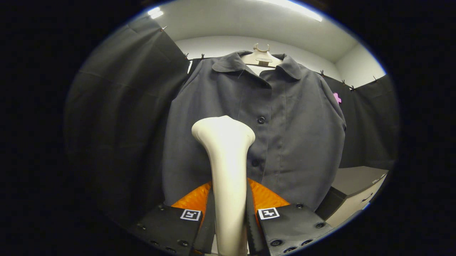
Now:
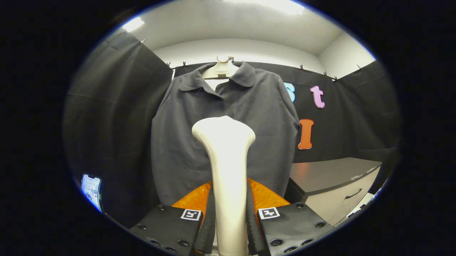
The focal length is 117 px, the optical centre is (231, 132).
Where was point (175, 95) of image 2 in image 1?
[205, 75]
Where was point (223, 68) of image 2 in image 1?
[264, 57]
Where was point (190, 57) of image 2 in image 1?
[209, 50]
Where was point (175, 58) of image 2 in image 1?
[193, 50]
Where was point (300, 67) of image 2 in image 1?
[321, 72]
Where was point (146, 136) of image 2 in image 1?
[155, 127]
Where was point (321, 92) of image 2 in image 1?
[339, 100]
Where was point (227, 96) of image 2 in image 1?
[275, 85]
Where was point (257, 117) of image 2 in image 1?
[307, 114]
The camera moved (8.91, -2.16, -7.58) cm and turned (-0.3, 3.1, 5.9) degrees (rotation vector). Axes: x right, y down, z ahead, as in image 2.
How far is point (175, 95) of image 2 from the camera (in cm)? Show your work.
Same point in image 1: (205, 75)
Lens distortion: too large to triangulate
Depth ≈ 34.2 cm
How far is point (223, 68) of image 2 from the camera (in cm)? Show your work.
Same point in image 1: (264, 57)
Lens distortion: too large to triangulate
Depth ≈ 38.1 cm
